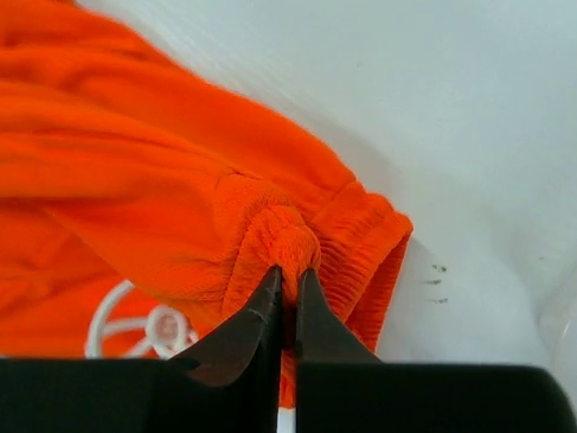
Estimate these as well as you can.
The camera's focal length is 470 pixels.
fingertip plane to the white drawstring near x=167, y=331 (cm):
4
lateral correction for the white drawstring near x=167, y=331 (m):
left: 0.08
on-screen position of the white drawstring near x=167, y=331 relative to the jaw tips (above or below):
below
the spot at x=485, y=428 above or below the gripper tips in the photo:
below
